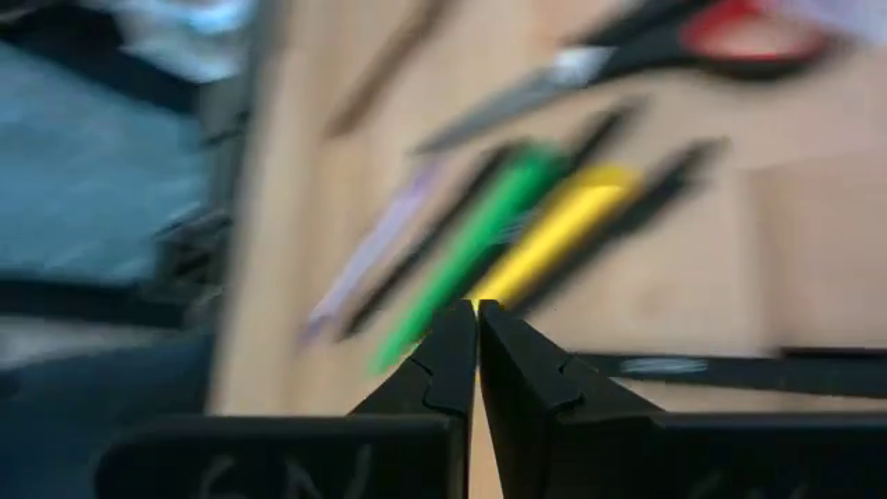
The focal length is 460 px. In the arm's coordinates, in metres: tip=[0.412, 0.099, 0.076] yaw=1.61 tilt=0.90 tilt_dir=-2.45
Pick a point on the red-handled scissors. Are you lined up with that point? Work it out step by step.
Red-handled scissors: at (695, 33)
Where the gripper would land if lowered straight down: (601, 351)
Offset right in the image ≈ 0.051 m
Offset up in the image ≈ 0.120 m
Image right, in the arm's axes = (cos(yaw), sin(yaw)) = (cos(1.61), sin(1.61)) = (-0.039, 0.999)
Image up, in the arm's axes = (-sin(yaw), cos(yaw)) = (-0.999, -0.039)
Move = offset right × image right + offset up × image up = 0.051 × (-0.039, 0.999) + 0.120 × (-0.999, -0.039) = (-0.122, 0.046) m
Goal = tip + move = (0.412, 0.099) + (-0.122, 0.046) = (0.290, 0.145) m
Distance to move = √((-0.122)² + 0.046²) = 0.130 m
Lined up (within 0.02 m)? 0.130 ≥ 0.02, so no
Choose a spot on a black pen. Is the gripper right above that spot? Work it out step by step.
Black pen: at (721, 368)
Where the gripper would land if lowered straight down: (601, 351)
Offset right in the image ≈ 0.039 m
Offset up in the image ≈ -0.008 m
Image right, in the arm's axes = (cos(yaw), sin(yaw)) = (cos(1.61), sin(1.61)) = (-0.039, 0.999)
Image up, in the arm's axes = (-sin(yaw), cos(yaw)) = (-0.999, -0.039)
Move = offset right × image right + offset up × image up = 0.039 × (-0.039, 0.999) + (-0.008) × (-0.999, -0.039) = (0.006, 0.039) m
Goal = tip + move = (0.412, 0.099) + (0.006, 0.039) = (0.418, 0.138) m
Distance to move = √(0.006² + 0.039²) = 0.039 m
Lined up (within 0.02 m)? 0.039 ≥ 0.02, so no
